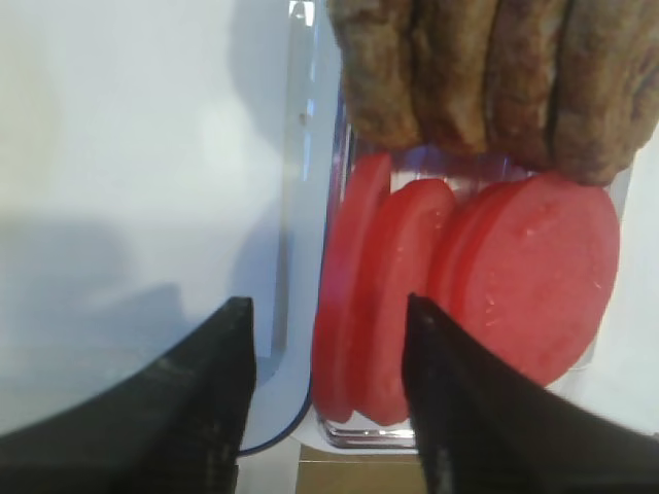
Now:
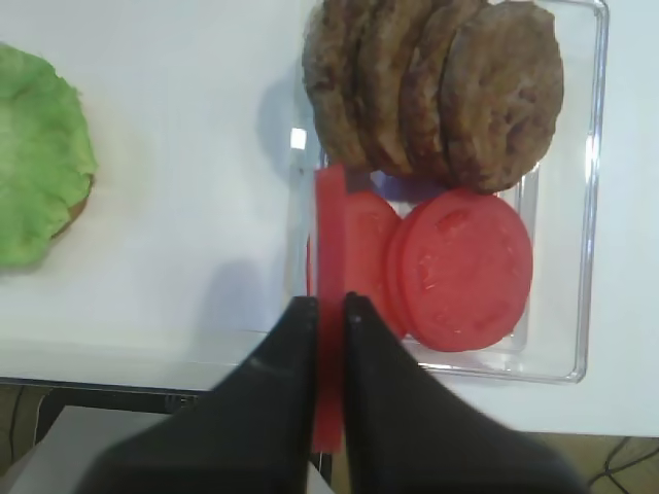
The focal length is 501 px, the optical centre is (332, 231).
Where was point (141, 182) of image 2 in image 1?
[43, 147]
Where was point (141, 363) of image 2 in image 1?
hidden
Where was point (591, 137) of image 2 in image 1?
out of view
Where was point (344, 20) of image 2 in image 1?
out of view
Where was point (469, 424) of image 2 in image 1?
on the gripper
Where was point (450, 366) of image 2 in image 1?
hidden
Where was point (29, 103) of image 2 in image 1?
out of view
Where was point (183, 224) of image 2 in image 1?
[119, 214]
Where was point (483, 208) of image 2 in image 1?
[574, 199]
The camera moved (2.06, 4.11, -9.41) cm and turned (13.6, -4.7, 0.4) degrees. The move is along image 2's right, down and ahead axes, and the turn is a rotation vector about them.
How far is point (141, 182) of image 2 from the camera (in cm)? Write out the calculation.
Same point in image 1: (43, 147)
Lens distortion: small
With the camera's turn undone = (43, 147) rotated by (-13.6, 4.7, -0.4) degrees = (98, 270)
Parallax in y = 270 − 182 = 88 px
Pixels from centre = 270 − 231 = 39 px
Depth = (focal length × move down − pixels from centre × move ahead) / parallax = (501 × 4.11 − 39 × (-9.41)) / 88 = (2059.11 − (-366.99)) / 88 = 2426.1 / 88 = 27.6 cm
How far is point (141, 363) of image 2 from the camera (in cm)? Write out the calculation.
Same point in image 1: hidden, so can't triangulate
Estimated depth ≈ 26.9 cm
